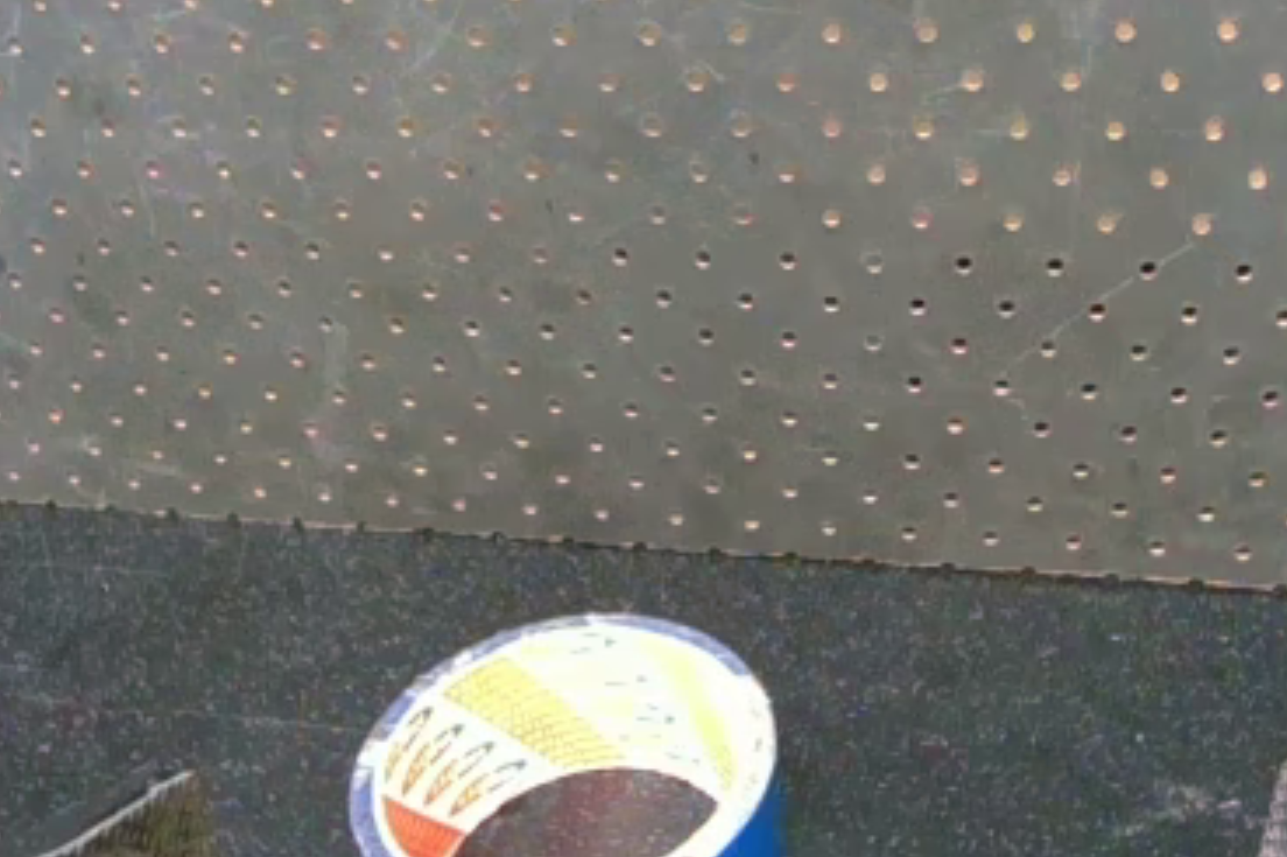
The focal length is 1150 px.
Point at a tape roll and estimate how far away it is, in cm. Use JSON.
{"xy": [561, 788], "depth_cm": 30.3}
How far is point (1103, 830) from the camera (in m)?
0.284
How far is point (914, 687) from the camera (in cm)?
33.1
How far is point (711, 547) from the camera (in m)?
0.389
